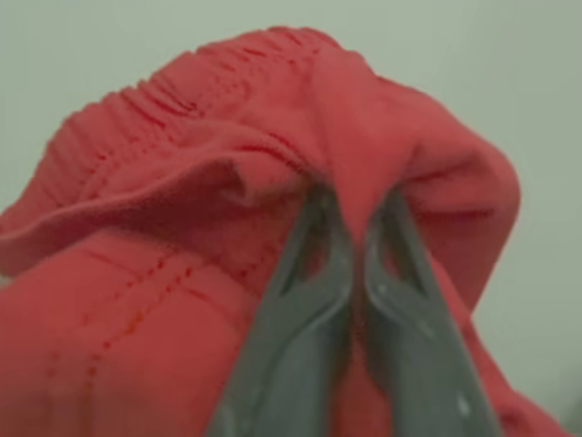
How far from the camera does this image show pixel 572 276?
685mm

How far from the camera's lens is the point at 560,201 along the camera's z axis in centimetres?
66.0

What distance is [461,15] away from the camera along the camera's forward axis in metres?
0.584

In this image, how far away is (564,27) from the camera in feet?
2.007

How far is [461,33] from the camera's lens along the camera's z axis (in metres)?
0.588

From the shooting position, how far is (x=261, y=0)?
53.8 cm

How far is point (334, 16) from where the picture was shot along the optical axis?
55.5 centimetres

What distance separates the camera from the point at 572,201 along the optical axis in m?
0.663
